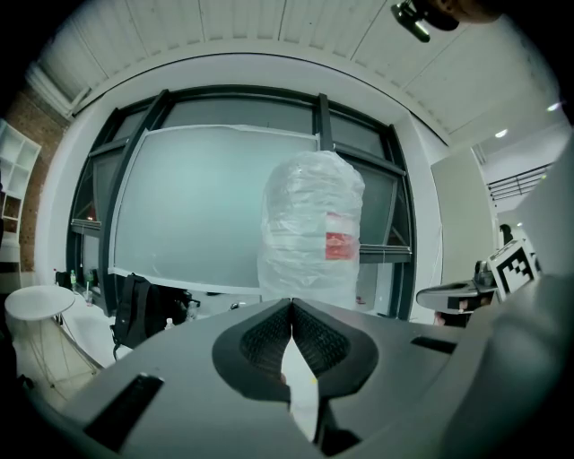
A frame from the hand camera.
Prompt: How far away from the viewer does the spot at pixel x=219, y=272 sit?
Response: roughly 772 mm

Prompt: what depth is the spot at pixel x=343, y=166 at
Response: roughly 290 mm

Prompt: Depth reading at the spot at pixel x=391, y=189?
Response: roughly 1187 mm

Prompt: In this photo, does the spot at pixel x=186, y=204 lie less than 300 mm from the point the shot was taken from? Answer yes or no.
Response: no

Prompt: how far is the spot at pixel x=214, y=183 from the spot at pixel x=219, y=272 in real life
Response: roughly 594 mm

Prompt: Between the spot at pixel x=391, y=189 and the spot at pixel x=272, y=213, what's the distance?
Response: roughly 1466 mm

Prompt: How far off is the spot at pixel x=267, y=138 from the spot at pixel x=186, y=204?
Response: roughly 777 mm

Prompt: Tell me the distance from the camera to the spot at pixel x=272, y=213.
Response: roughly 306 mm

